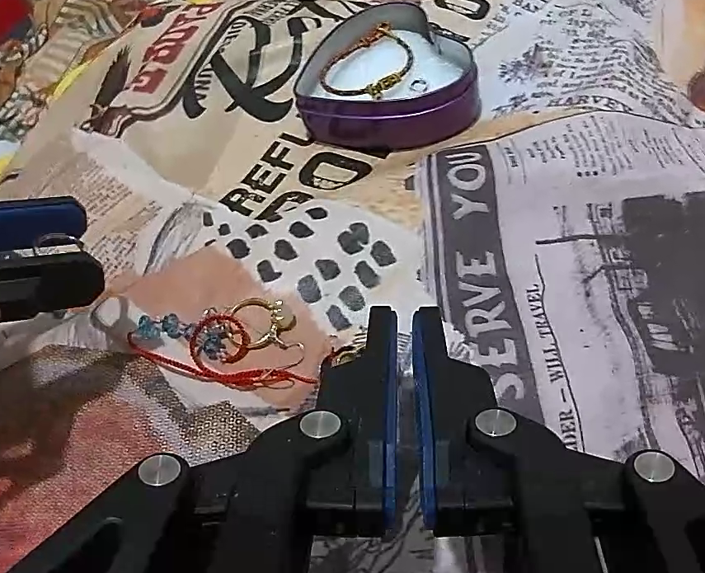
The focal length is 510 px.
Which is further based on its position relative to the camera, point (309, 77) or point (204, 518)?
point (309, 77)

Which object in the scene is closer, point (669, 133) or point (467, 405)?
point (467, 405)

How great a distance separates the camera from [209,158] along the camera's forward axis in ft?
0.966

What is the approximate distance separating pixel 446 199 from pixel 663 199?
101 mm

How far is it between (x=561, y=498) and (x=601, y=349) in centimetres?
11.3

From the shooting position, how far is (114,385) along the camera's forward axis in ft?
0.551

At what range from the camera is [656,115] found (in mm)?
225

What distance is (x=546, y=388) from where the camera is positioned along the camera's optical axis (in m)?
0.154

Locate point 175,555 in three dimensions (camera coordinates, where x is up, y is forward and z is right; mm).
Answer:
(-39, 62, -25)

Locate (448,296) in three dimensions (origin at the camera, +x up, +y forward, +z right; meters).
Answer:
(-0.004, 0.186, 0.035)

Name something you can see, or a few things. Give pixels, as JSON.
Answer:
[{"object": "red cord charm", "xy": [237, 354]}]

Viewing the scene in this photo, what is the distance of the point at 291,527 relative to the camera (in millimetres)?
63

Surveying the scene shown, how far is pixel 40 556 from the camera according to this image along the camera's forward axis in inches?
2.06

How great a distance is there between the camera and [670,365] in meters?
0.159

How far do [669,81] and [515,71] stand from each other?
10.4 cm

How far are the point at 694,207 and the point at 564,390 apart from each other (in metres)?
0.118

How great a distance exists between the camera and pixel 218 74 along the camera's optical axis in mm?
327

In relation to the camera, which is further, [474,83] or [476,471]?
[474,83]
